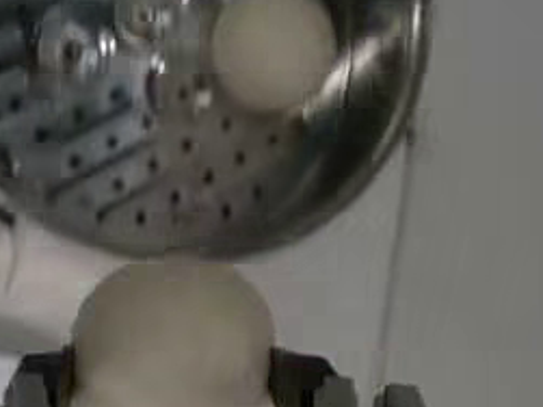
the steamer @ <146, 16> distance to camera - 0.410 m
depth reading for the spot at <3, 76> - 0.370 m
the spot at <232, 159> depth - 0.430 m
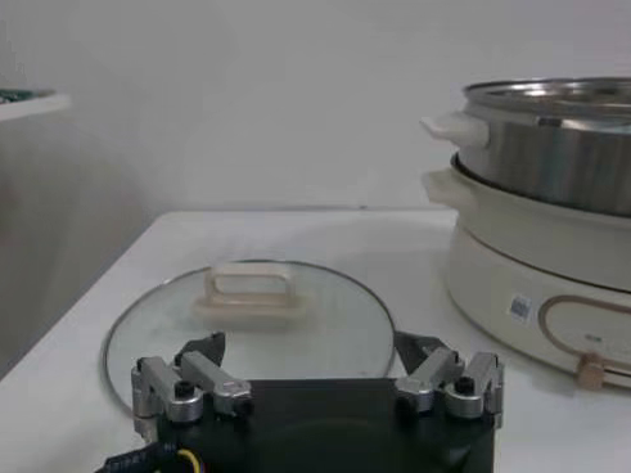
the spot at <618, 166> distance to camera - 0.289 m
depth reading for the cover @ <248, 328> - 0.423 m
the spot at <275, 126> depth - 0.693 m
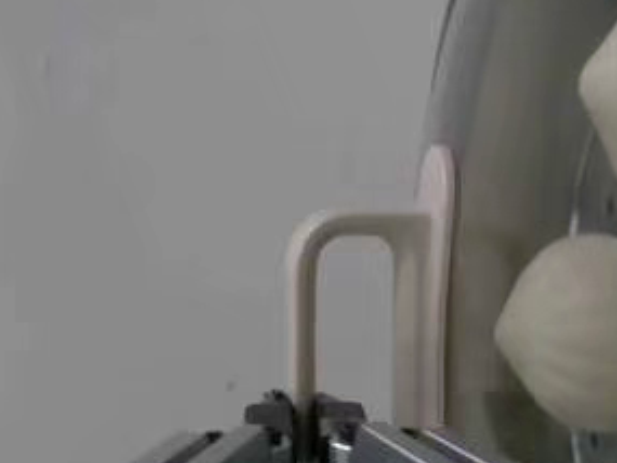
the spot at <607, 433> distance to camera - 0.301 m
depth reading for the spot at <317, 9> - 0.504 m
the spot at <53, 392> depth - 0.492 m
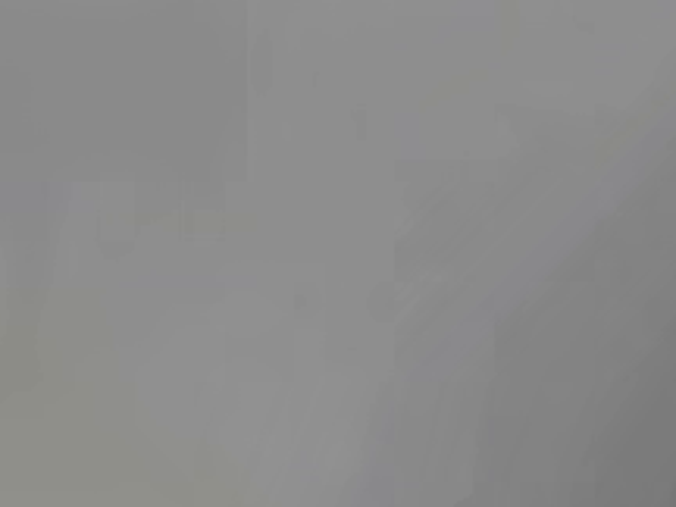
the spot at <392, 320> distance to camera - 0.705 m
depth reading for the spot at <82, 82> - 0.702 m
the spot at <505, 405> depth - 0.707 m
